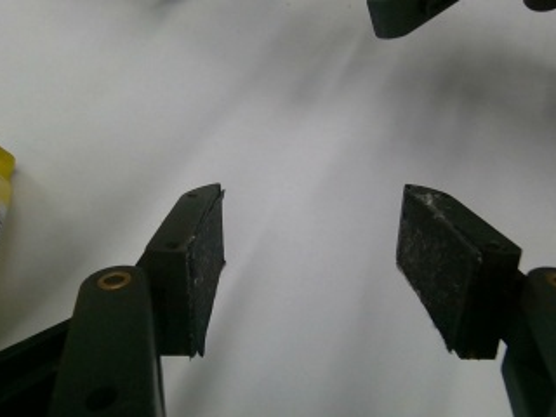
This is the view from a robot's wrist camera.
Seen from the camera, pixel (530,230) lies further off than pixel (237,209) by about 44 millimetres.
Seen from the camera, pixel (278,136) lies further off than pixel (258,383) by about 56 millimetres.
Seen from the camera, pixel (534,139) lies further off than pixel (105,115) by about 77 millimetres.
The distance from the camera to pixel (174,127) is 193 millimetres.
Taking depth into account, pixel (174,127) and pixel (105,115) are 34 millimetres apart.
The segment joining pixel (534,139) and pixel (278,136) has a length of 187 millimetres.
